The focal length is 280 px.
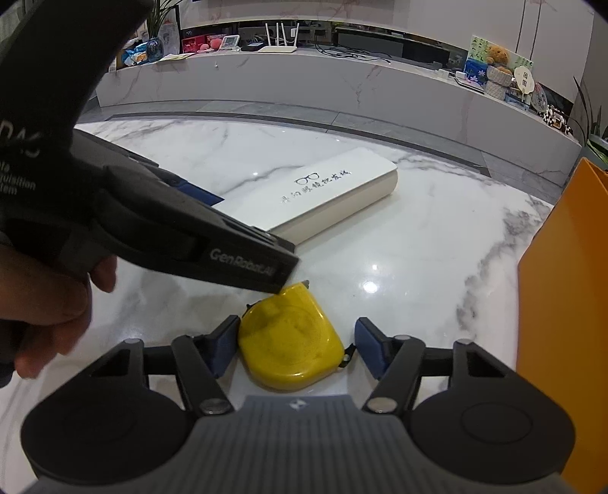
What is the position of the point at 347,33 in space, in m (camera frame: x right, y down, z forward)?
(0.262, -1.238, 1.208)

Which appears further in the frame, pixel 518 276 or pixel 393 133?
pixel 393 133

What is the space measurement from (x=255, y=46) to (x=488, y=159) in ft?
4.51

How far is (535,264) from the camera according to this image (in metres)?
0.16

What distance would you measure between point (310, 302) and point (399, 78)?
1.37m

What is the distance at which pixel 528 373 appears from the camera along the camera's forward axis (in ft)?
0.40

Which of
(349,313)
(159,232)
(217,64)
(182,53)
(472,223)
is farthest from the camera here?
(182,53)

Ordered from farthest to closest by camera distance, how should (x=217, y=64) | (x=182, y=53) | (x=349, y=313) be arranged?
1. (x=182, y=53)
2. (x=217, y=64)
3. (x=349, y=313)

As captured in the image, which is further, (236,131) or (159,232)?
(236,131)

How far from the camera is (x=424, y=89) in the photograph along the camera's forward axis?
42.87 inches

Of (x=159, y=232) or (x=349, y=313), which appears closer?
(x=159, y=232)

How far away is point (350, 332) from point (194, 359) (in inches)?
4.16

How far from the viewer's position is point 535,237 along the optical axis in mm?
175

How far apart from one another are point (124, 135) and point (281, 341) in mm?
408

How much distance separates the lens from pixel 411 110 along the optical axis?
1.20 m

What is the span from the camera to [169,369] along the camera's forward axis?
8.3 cm

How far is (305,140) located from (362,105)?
1.19 meters

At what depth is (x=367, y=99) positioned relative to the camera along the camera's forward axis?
1.24 m

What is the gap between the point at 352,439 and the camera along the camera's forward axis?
0.145 ft

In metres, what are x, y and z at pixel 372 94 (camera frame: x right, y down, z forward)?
(0.353, -0.799, 1.206)

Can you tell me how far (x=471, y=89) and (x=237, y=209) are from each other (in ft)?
4.69

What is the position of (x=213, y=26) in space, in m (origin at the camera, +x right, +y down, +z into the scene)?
(-0.558, -1.492, 1.328)

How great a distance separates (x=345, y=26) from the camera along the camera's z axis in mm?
1179
